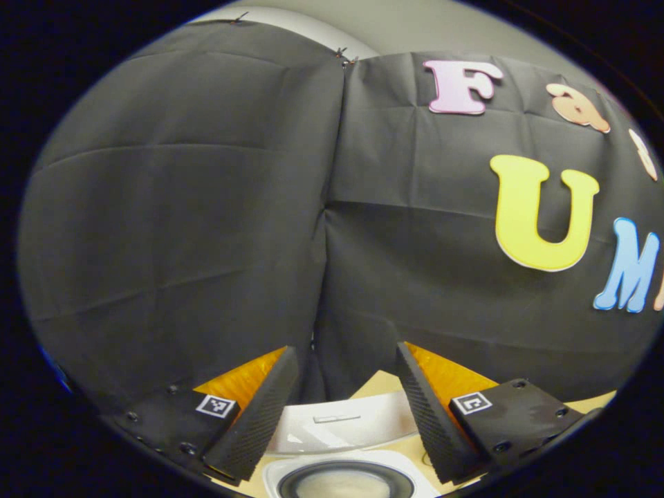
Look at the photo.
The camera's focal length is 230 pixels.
At what distance from the camera does the surface at (x=339, y=229) appear? Roughly is fine. Reply in plain English.
The depth of the surface at (x=339, y=229) is 759mm.
i need the depth for the surface at (x=507, y=254)
Roughly is fine. Reply in plain English.
Along the camera's viewing axis, the surface at (x=507, y=254) is 450mm out.
Work out how far the surface at (x=284, y=292) is from the camera's viewpoint. Roughly is fine. Reply in plain English.
The depth of the surface at (x=284, y=292) is 696mm.
How far does the surface at (x=404, y=375) sit from the surface at (x=284, y=292)? Roughly is fine. Reply in plain English.
The distance of the surface at (x=284, y=292) from the surface at (x=404, y=375) is about 623mm.
Work out how far the surface at (x=416, y=316) is from the camera's viewpoint. Roughly is fine. Reply in plain English.
In camera coordinates, the surface at (x=416, y=316) has a depth of 630mm.
Give the depth of the surface at (x=404, y=375) relative to the camera. Roughly is fine. Reply in plain English.
Relative to the camera, the surface at (x=404, y=375) sits at a depth of 110mm.
Report the depth value at the surface at (x=508, y=260). Roughly is fine. Reply in plain English.
The distance between the lens and the surface at (x=508, y=260) is 449mm.
